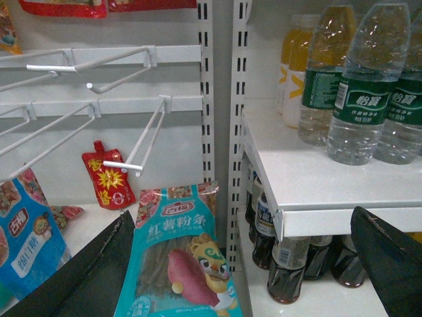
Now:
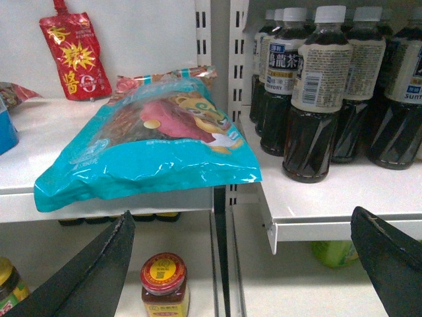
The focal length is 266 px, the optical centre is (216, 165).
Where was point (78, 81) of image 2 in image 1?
[111, 197]
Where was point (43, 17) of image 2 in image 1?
[85, 152]
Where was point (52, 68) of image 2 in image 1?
[89, 185]
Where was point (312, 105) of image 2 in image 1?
[285, 264]
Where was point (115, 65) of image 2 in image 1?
[139, 181]
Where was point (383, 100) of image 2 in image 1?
[340, 243]
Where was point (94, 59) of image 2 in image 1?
[123, 180]
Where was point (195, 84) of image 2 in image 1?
[203, 217]
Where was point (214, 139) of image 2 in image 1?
[218, 300]
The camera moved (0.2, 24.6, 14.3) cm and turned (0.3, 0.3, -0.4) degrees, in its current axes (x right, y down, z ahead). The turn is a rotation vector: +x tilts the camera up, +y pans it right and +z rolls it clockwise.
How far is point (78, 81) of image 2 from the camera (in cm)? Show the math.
In image 1: (111, 197)
Lens distortion: small
With the camera's turn undone = (111, 197) rotated by (-0.3, -0.3, 0.4) degrees = (109, 198)
Shift in y = 198 - 81 = 117 px
Pixels from centre = 198 - 165 = 33 px
Depth = (focal length × move down - pixels from centre × move ahead) / shift = (266 × 24.6 - 33 × 14.3) / 117 = (6543.6 - 471.9) / 117 = 6071.7 / 117 = 51.9 cm
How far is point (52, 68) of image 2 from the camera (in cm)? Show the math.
In image 1: (89, 185)
Lens distortion: small
With the camera's turn undone = (89, 185) rotated by (-0.3, -0.3, 0.4) degrees = (87, 186)
Shift in y = 186 - 68 = 118 px
Pixels from centre = 186 - 165 = 21 px
Depth = (focal length × move down - pixels from centre × move ahead) / shift = (266 × 24.6 - 21 × 14.3) / 118 = (6543.6 - 300.3) / 118 = 6243.3 / 118 = 52.9 cm
